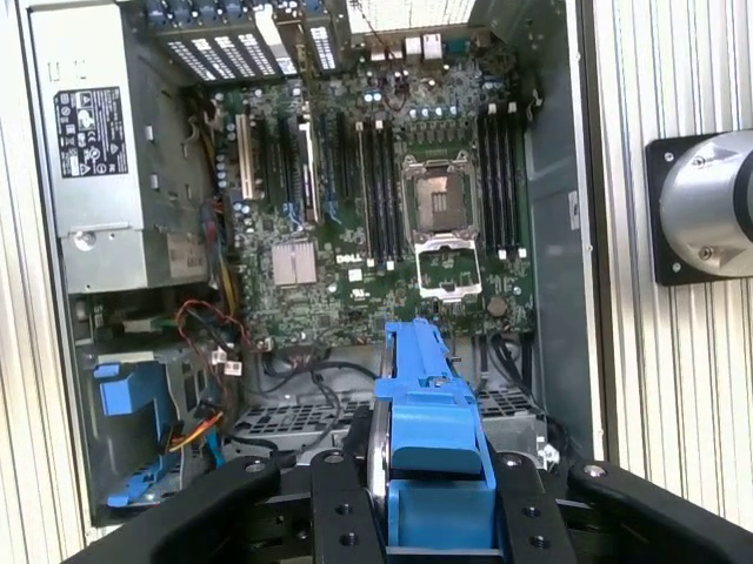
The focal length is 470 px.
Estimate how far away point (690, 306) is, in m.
0.52
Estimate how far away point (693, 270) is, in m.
0.51
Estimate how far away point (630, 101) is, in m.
0.51
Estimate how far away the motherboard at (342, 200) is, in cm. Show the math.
True size ≈ 31.1 cm
Opposite edges: (229, 209), (524, 186)
Apparent size = √((524 − 229)² + (209 − 186)²) = 296 px
Depth = focal length × true size / apparent size = 470 × 31.1 / 296 = 49.4 cm
